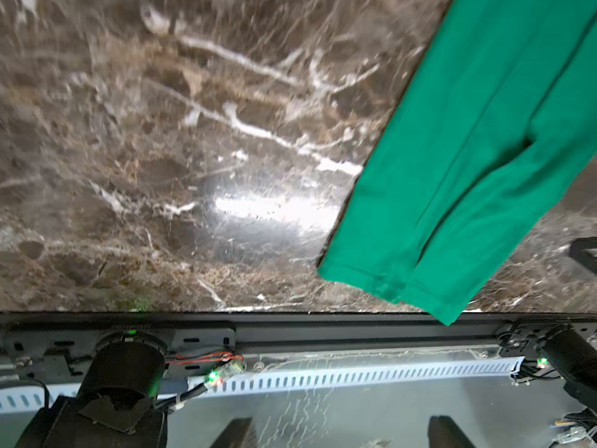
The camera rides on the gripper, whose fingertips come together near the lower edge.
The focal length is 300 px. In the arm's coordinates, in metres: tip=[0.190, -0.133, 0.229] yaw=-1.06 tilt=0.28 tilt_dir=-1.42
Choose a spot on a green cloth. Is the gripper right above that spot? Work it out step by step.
Green cloth: pixel (537, 72)
Going straight down, the gripper lands at: (276, 186)
Gap right in the picture ≈ 0.246 m
Gap up in the picture ≈ 0.079 m
Picture right, in the arm's axes = (cos(yaw), sin(yaw)) = (cos(-1.06), sin(-1.06)) = (0.489, -0.872)
Picture up, in the arm's axes = (-sin(yaw), cos(yaw)) = (0.872, 0.489)
Move = gap right * picture right + gap up * picture up = 0.246 * (0.489, -0.872) + 0.079 * (0.872, 0.489) = (0.189, -0.176) m
Goal = tip + move = (0.190, -0.133) + (0.189, -0.176) = (0.379, -0.309) m
Length of the move = sqrt(0.189^2 + (-0.176)^2) = 0.258 m
Lined up (within 0.02 m)? 0.258 >= 0.02, so no
